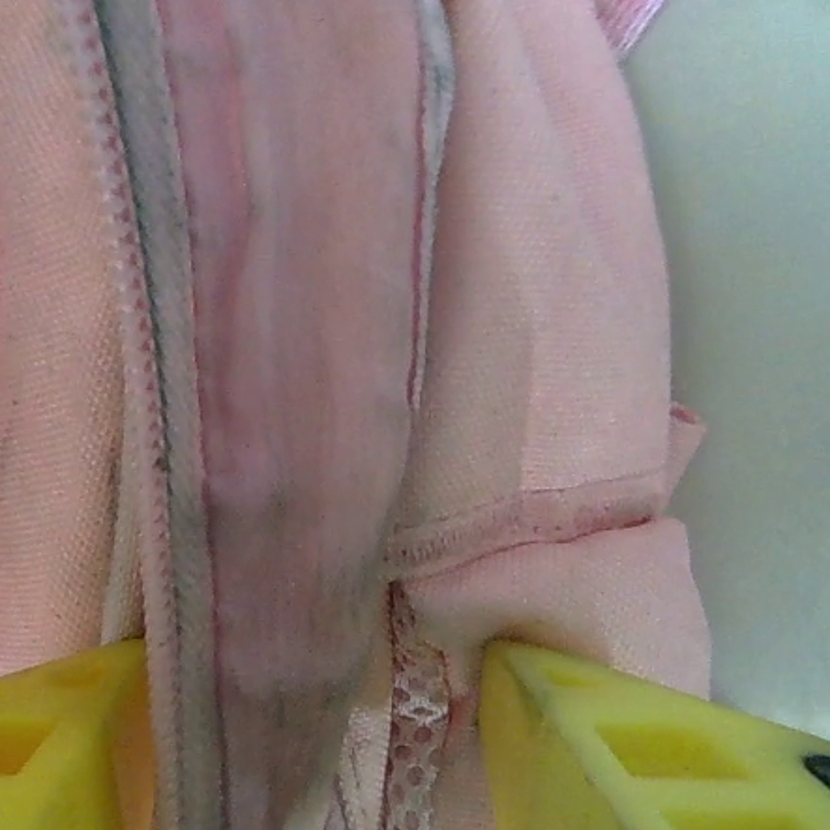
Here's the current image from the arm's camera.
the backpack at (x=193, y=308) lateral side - left
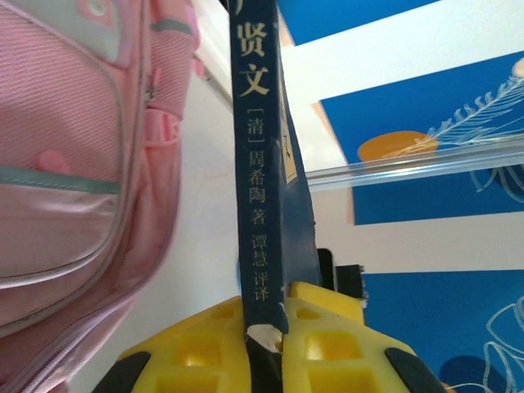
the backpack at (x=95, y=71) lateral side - left
